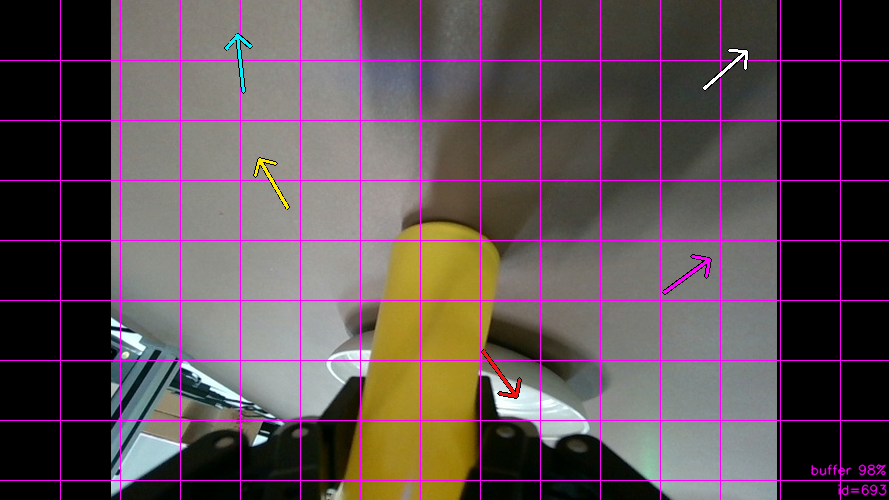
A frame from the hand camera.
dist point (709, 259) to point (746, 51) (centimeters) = 8.1
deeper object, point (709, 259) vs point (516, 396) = point (516, 396)
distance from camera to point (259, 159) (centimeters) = 15.9
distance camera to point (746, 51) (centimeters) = 8.6
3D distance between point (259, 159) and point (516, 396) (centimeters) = 24.5
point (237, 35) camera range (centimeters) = 11.3
